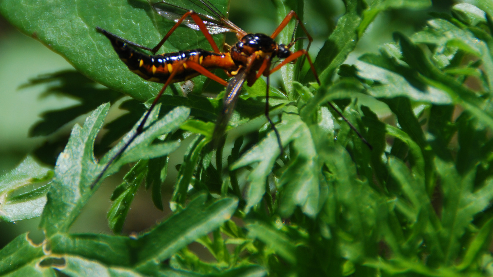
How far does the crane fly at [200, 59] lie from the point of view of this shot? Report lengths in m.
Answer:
0.090
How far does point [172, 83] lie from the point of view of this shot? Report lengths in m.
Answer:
0.085
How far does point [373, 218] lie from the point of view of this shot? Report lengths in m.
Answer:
0.066
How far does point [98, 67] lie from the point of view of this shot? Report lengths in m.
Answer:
0.083
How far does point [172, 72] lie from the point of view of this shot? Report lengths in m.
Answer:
0.084
